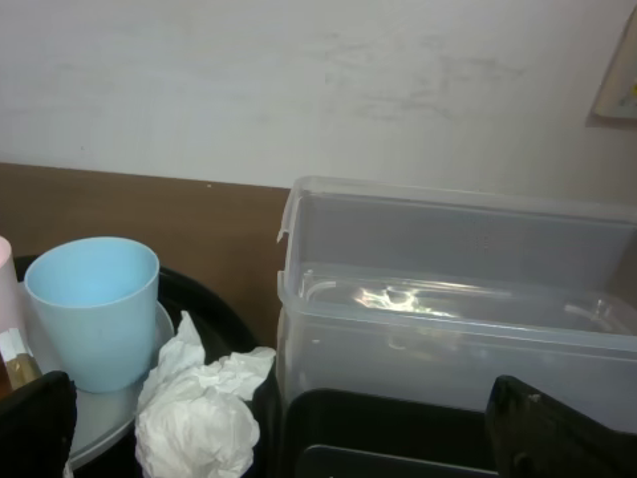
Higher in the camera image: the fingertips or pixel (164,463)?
the fingertips
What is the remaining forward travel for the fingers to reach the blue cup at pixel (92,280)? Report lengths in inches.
7 inches
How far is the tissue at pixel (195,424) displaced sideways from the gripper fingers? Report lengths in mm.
44 millimeters left
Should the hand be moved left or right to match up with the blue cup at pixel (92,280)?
left
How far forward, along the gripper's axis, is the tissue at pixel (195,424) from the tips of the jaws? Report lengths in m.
0.09 meters
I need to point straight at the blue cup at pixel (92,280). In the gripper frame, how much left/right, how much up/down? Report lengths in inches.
5 inches left, then 3 inches down
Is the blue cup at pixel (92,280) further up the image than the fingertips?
yes
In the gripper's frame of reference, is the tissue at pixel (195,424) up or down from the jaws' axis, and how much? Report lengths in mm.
111 millimeters down
